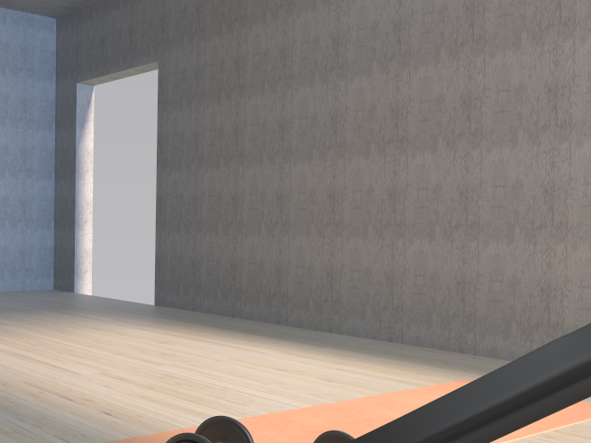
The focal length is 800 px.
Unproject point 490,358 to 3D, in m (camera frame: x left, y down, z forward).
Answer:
(-1.03, 0.73, 4.30)

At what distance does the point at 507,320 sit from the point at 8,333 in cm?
288

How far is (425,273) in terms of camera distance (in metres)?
4.65

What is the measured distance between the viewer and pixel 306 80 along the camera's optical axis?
17.7ft

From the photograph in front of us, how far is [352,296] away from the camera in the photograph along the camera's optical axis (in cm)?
506

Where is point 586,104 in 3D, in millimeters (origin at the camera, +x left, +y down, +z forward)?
(-1392, -557, 3998)

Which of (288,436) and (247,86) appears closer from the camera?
(288,436)

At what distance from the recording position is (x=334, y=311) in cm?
516

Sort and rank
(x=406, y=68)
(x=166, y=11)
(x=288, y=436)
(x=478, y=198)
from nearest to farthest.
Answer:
(x=288, y=436)
(x=478, y=198)
(x=406, y=68)
(x=166, y=11)

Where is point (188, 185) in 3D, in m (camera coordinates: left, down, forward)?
(0.85, -0.29, 6.36)

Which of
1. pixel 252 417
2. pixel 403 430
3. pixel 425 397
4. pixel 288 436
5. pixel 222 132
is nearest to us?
pixel 403 430

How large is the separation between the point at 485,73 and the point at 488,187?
614 mm

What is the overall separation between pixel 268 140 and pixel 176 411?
3114 mm

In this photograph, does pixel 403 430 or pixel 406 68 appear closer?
pixel 403 430

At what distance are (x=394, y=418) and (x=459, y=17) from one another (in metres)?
2.55

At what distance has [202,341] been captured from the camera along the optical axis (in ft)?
15.1

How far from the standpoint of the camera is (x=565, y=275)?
159 inches

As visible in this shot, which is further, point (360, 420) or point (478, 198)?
point (478, 198)

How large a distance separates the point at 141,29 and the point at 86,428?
499 centimetres

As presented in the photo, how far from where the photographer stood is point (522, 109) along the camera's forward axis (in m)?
4.25

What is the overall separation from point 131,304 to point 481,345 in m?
3.32

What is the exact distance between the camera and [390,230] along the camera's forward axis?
191 inches

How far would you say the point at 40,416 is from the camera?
2674mm
